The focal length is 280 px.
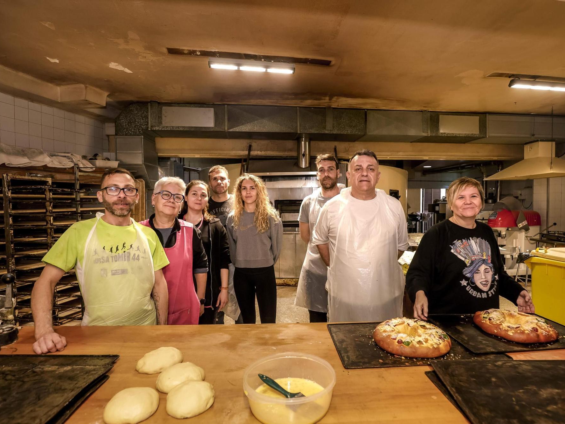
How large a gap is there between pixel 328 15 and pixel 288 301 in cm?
355

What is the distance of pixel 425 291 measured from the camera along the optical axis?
1.58 meters

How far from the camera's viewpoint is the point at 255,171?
5510mm

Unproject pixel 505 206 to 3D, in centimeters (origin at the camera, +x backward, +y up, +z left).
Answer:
(-509, 10, -404)

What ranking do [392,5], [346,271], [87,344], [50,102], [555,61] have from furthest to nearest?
[50,102], [555,61], [392,5], [346,271], [87,344]

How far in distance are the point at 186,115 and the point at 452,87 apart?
12.7ft

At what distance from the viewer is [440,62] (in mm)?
3142

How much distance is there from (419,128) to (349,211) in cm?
374

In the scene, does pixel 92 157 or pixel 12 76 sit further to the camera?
pixel 92 157

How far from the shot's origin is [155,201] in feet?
6.35

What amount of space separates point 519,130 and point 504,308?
313cm

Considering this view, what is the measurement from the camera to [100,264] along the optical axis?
140cm

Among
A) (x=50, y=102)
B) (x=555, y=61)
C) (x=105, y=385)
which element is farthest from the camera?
(x=50, y=102)

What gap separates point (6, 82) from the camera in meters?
3.20

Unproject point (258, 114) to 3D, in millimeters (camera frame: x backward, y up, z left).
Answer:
(-4445, 1549, 388)

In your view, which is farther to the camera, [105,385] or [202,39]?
[202,39]

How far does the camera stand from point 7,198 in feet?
8.97

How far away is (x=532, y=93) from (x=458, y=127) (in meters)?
1.01

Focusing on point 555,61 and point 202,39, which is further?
point 555,61

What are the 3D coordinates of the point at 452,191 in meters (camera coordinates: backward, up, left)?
(-1.76, 0.13, -1.06)

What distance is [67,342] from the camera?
1177 millimetres

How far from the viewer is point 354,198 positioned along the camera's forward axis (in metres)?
1.93

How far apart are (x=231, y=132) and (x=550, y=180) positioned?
5999 mm
